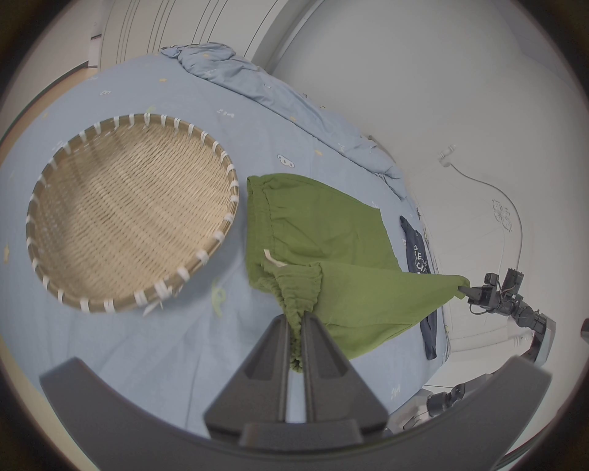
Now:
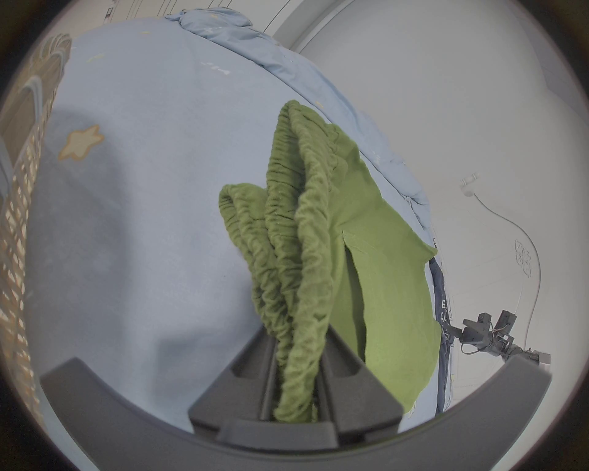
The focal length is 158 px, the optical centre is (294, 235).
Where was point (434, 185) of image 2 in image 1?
[416, 161]
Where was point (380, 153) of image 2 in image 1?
[345, 143]
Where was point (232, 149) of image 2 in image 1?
[248, 162]
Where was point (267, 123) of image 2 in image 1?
[260, 146]
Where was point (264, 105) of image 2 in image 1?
[257, 135]
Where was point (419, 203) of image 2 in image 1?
[392, 178]
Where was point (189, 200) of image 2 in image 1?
[239, 181]
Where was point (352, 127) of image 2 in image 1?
[320, 129]
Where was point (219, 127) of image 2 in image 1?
[241, 153]
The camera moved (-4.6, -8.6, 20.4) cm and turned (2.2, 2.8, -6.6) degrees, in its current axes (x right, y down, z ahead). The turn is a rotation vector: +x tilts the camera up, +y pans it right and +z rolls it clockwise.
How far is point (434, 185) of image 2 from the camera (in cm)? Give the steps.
In image 1: (416, 161)
Lens distortion: too large to triangulate
Estimated depth: about 105.9 cm
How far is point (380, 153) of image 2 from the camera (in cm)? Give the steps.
In image 1: (345, 143)
Lens distortion: too large to triangulate
Estimated depth: about 44.9 cm
